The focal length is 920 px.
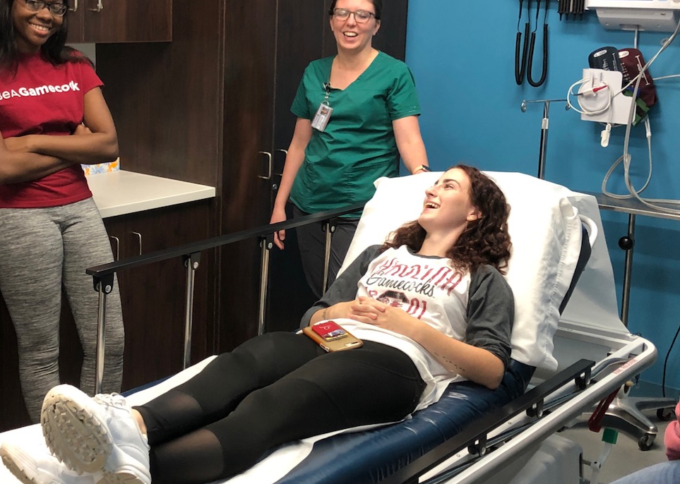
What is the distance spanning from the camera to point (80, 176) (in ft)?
8.87

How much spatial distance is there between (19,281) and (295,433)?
1089mm

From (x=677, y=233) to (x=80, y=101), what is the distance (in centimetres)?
218

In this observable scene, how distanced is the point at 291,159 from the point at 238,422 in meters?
1.55

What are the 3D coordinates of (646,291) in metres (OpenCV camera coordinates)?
(1.19, 0.19, 3.54)

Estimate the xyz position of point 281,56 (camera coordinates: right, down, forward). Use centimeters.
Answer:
(-21, -68, 339)

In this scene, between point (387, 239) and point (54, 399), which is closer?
point (54, 399)

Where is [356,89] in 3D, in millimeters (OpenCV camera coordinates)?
(56, -506, 3064)

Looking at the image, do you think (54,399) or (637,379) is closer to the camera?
(54,399)

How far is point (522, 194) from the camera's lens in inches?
101

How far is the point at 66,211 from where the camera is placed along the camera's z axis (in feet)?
8.62

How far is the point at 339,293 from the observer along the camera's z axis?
2486 millimetres

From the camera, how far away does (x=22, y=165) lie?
97.6 inches

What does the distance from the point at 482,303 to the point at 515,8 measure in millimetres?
1810

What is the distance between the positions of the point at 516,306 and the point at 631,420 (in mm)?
1073

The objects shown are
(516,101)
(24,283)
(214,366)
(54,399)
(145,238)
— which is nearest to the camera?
(54,399)

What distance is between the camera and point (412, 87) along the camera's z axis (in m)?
3.09

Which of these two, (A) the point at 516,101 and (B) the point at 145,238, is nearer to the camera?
(B) the point at 145,238

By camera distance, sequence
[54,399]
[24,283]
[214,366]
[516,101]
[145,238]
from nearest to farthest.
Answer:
[54,399] → [214,366] → [24,283] → [145,238] → [516,101]

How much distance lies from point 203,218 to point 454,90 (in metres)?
1.26

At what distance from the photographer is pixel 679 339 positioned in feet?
11.4

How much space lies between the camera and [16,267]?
8.42 feet

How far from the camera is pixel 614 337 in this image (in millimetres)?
2592
